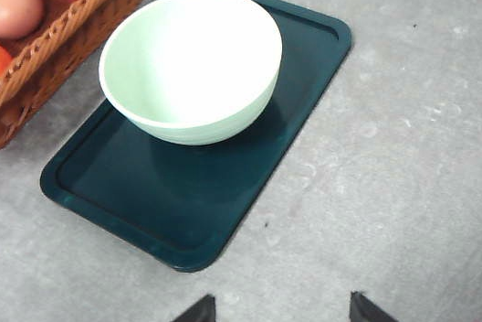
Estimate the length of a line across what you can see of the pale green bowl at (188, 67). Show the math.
Actual size ≈ 13.1 cm
Edges: (104, 48), (275, 82)
Apparent size = sqrt((275 - 104)^2 + (82 - 48)^2) = 174 px
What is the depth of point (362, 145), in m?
0.332
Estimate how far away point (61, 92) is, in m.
0.374
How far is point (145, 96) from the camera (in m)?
0.332
